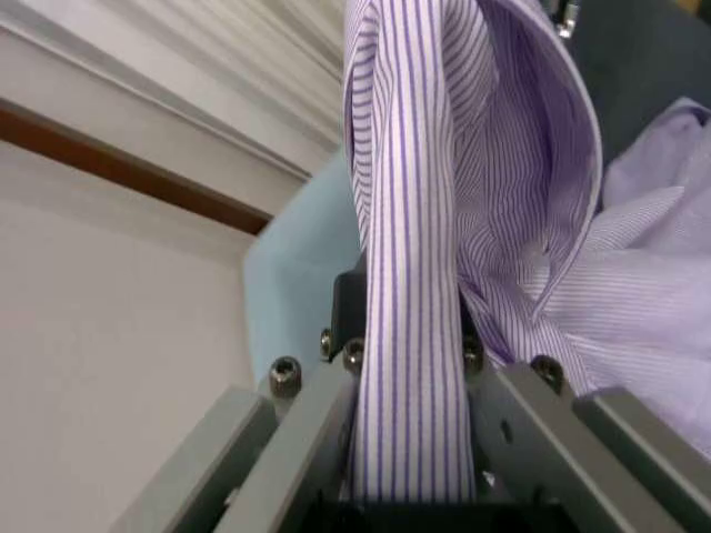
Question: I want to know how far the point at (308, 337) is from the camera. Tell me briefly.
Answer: It's about 64.7 centimetres away.

